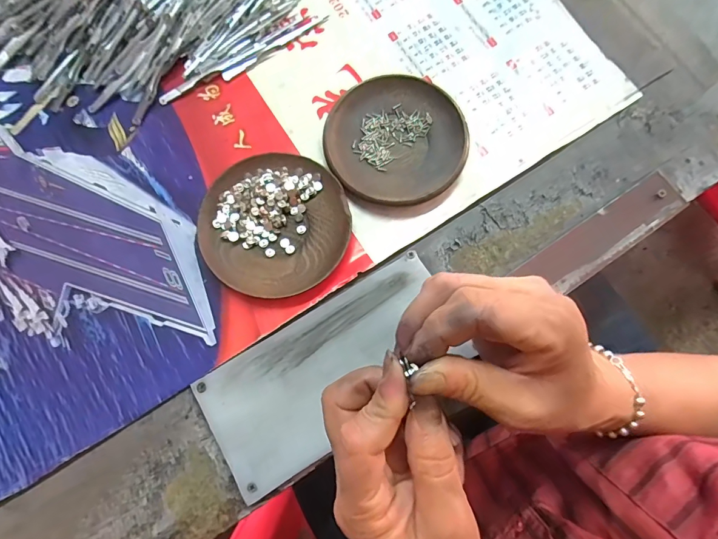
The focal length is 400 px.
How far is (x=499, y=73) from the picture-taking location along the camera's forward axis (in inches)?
13.92

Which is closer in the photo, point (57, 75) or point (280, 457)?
point (280, 457)

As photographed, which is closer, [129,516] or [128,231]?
[129,516]

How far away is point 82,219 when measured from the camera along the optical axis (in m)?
0.328

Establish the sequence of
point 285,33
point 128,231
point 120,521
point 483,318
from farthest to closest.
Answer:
point 285,33, point 128,231, point 120,521, point 483,318

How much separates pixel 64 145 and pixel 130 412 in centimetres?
23.2

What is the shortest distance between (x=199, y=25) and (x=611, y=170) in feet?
1.214

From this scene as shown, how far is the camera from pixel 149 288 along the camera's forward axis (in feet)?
1.035

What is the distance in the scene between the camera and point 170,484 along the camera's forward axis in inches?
11.34

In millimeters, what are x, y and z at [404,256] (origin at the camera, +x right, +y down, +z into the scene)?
(35, -10, 312)

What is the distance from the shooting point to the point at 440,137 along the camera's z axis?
32.9 cm

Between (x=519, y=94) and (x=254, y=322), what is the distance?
0.295m

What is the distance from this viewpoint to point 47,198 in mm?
332

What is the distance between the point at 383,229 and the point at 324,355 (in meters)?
0.109

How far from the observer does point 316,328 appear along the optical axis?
30.1 centimetres

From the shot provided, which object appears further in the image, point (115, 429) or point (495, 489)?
point (495, 489)

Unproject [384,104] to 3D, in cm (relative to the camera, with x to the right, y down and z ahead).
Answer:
(2.2, -14.0, 33.9)

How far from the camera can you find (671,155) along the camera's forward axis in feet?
1.100

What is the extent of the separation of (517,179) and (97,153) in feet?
1.168

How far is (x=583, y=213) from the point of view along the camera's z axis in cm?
32.6

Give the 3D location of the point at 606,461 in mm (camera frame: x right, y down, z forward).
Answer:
(151, 117, 243)

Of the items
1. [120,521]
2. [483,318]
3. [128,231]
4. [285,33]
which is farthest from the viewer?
[285,33]

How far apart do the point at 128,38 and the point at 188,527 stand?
393 millimetres
